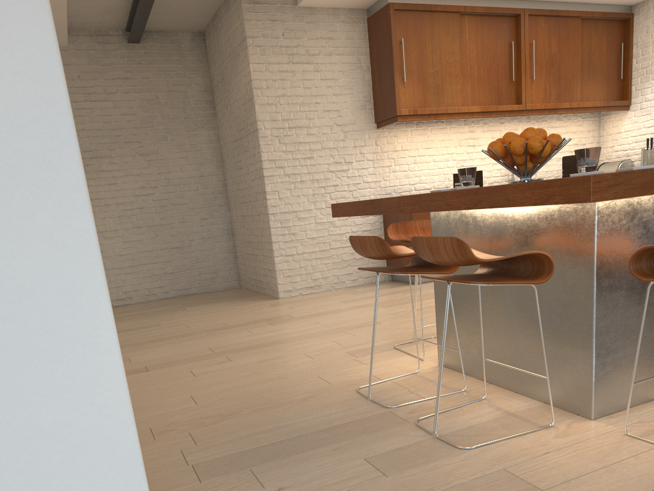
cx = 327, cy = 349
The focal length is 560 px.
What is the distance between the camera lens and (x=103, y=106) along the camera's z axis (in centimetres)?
628

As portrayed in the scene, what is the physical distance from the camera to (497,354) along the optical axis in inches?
102

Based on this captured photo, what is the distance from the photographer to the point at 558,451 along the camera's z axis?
1.95 m

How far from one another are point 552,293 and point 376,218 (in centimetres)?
419

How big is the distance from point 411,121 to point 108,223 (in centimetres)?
367

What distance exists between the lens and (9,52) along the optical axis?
1064mm

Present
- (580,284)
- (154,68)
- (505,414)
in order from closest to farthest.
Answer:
1. (580,284)
2. (505,414)
3. (154,68)

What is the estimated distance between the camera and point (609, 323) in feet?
6.89

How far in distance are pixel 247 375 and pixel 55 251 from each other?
7.02 feet

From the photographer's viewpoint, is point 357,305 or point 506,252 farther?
point 357,305

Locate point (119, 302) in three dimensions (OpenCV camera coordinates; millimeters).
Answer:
(-2515, -564, 6735)

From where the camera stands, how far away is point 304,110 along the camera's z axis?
18.6ft

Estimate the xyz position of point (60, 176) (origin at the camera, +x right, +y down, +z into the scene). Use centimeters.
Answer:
(-54, -35, 114)

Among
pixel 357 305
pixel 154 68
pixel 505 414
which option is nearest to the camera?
pixel 505 414

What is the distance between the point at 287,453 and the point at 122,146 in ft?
18.2

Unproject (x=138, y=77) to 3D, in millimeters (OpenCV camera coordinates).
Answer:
(-2152, -3113, 6371)

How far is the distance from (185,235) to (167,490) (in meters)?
5.42

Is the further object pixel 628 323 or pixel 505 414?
pixel 505 414

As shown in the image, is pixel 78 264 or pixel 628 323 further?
pixel 628 323

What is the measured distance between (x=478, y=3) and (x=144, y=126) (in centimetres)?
389

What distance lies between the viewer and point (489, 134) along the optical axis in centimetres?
661

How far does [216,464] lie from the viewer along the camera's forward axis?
2.14 meters

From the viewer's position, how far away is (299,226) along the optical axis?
5.86m
